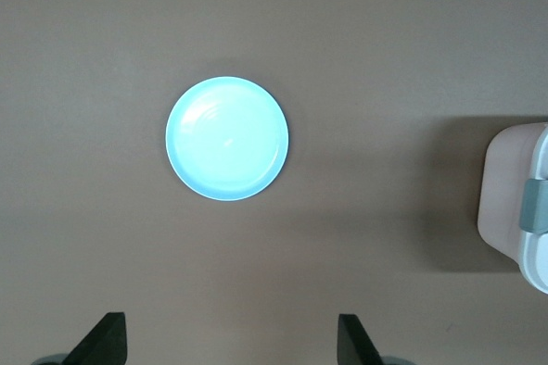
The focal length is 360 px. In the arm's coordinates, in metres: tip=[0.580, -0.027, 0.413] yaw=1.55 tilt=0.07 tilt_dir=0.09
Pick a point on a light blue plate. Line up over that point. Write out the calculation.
Light blue plate: at (227, 132)
Going straight down, the gripper lands at: (245, 198)
Error right in the picture ≈ -0.025 m
Error up in the picture ≈ 0.104 m
Picture right, in the arm's axes = (cos(yaw), sin(yaw)) = (cos(1.55), sin(1.55)) = (0.021, 1.000)
Picture up, in the arm's axes = (-sin(yaw), cos(yaw)) = (-1.000, 0.021)
Move = error right × picture right + error up × picture up = -0.025 × (0.021, 1.000) + 0.104 × (-1.000, 0.021) = (-0.105, -0.023) m
Goal = tip + move = (0.580, -0.027) + (-0.105, -0.023) = (0.475, -0.050) m
Length of the move = √((-0.105)² + (-0.023)²) = 0.107 m
Lined up to begin with (within 0.02 m)? 0.107 ≥ 0.02, so no
